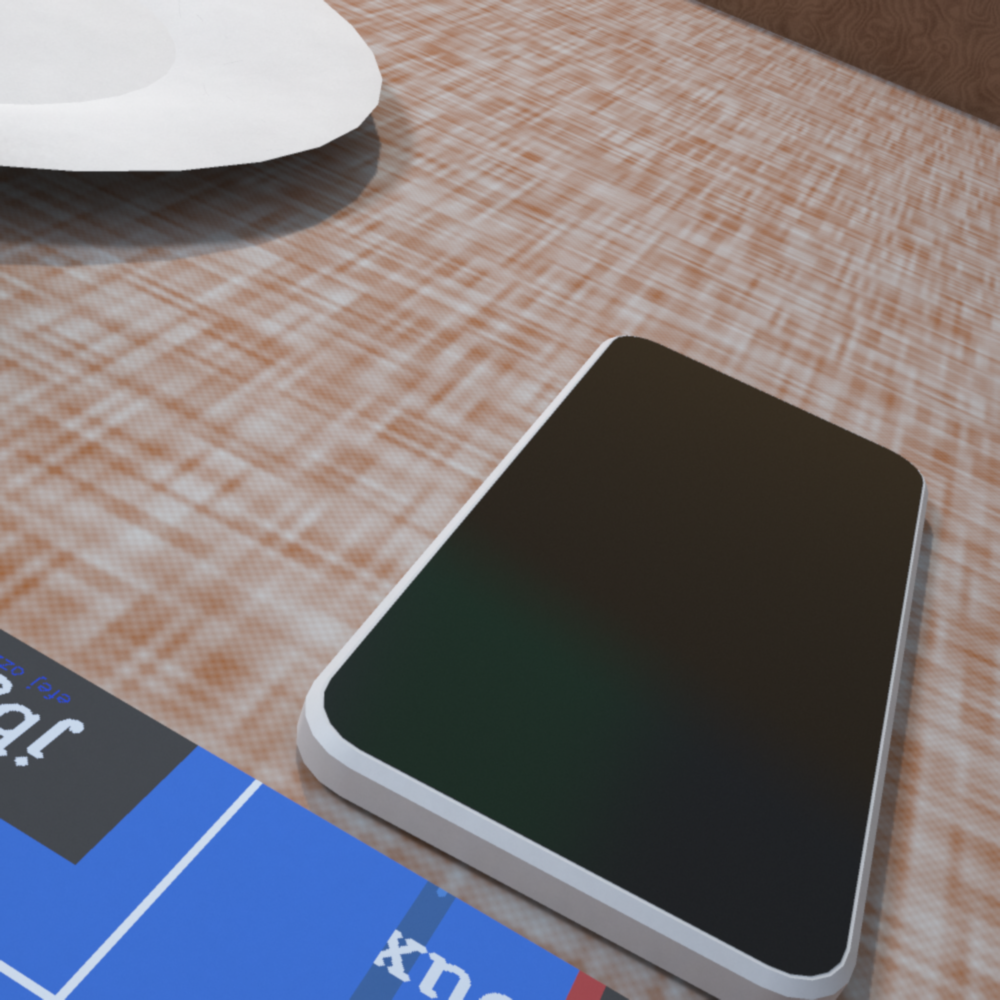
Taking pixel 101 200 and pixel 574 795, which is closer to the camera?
pixel 574 795

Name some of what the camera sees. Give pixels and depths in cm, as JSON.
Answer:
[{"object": "phone", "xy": [651, 674], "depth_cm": 18.8}]

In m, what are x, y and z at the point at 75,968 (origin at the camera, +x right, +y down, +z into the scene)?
(-0.032, 0.035, 0.097)

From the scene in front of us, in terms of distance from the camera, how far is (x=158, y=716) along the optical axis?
16.3 cm

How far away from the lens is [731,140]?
1.570 feet

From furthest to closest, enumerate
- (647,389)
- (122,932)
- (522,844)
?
(647,389)
(522,844)
(122,932)

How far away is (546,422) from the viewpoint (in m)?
0.240

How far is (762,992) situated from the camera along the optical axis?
0.492 ft

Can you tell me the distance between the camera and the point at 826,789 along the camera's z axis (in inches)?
7.05

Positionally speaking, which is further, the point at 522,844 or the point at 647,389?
the point at 647,389

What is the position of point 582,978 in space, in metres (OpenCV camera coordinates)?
(0.007, 0.041, 0.110)

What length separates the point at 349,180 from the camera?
33.0 cm

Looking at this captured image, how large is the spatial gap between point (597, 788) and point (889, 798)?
0.056 meters

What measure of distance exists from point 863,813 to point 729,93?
422mm

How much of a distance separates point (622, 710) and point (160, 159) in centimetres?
16.0

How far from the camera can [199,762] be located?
0.117m

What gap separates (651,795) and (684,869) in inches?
0.46

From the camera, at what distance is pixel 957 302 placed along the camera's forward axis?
40.4cm
